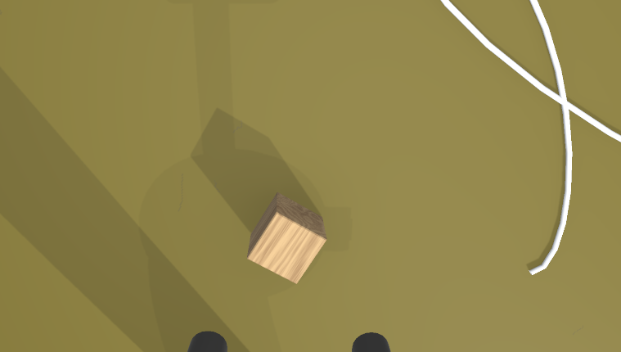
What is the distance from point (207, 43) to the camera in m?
0.234

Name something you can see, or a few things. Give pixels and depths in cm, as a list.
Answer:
- block (286, 238): 23.7 cm

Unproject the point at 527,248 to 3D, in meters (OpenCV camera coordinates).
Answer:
(0.137, 0.046, 0.283)

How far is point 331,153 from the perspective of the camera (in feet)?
0.841

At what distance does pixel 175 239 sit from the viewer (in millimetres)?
268

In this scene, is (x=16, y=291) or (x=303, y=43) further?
(x=16, y=291)

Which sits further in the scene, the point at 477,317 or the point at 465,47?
the point at 477,317

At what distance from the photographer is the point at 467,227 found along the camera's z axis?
0.906 feet

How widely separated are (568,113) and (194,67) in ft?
0.691

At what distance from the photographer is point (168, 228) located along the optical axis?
26.5 centimetres

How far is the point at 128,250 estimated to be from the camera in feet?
0.879

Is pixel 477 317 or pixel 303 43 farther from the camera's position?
pixel 477 317

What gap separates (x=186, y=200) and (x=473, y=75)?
0.178 meters

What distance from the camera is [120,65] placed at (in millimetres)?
234

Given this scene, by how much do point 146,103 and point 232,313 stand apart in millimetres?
142

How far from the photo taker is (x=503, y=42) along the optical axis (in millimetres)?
242

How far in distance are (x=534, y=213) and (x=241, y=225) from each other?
180 millimetres

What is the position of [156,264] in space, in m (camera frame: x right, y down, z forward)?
(-0.095, 0.054, 0.272)
